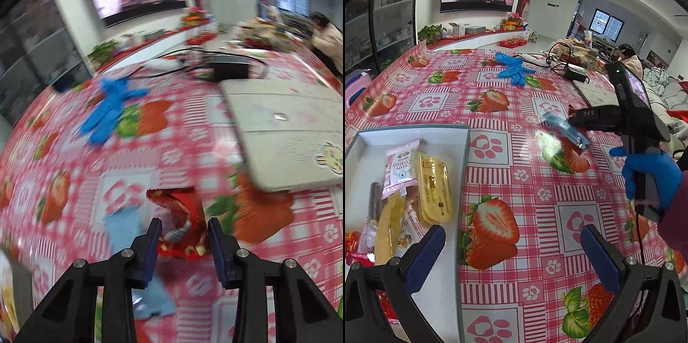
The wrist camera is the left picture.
Q1. Please identify which of the red packet @ (184,219) and point (185,113) is nearest the camera.
A1. That would be the red packet @ (184,219).

Q2. the camera and the light blue packet @ (127,226) more than 9.3 centimetres apart?
A2. Yes

Q3. I want to know how far the white board @ (299,129) is from the camera.
A3. The camera is 13.6 centimetres from the white board @ (299,129).

